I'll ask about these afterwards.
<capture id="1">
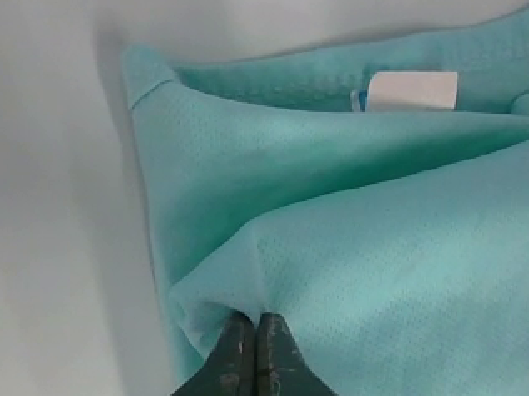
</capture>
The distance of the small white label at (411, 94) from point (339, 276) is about 0.056 meters.
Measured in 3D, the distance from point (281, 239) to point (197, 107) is 0.039 meters.
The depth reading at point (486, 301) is 0.181 meters.
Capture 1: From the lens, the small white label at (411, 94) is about 0.180 meters away.
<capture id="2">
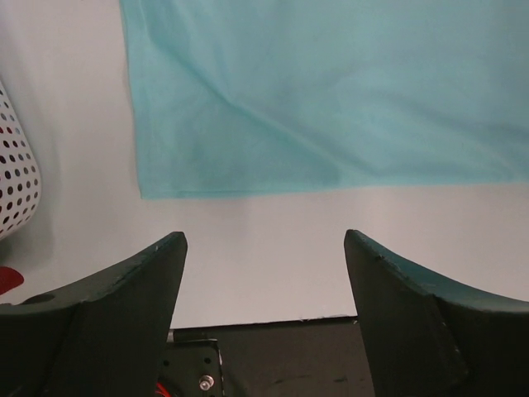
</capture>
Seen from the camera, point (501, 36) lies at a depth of 0.269 meters.
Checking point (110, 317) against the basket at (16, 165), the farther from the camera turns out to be the basket at (16, 165).
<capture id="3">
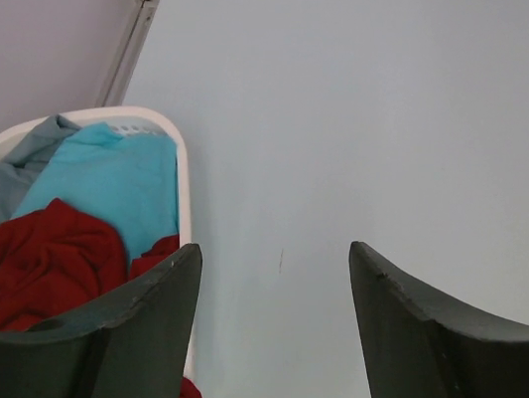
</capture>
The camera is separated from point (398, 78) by 0.455 meters.
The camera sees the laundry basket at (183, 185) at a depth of 0.350 meters.
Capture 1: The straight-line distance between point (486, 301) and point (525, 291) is 0.013 meters.
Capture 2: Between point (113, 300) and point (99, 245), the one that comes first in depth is point (113, 300).
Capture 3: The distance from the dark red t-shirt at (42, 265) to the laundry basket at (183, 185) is 0.143 meters.
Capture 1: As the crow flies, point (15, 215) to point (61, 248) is 0.015 meters.
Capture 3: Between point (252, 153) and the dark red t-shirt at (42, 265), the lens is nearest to the dark red t-shirt at (42, 265).
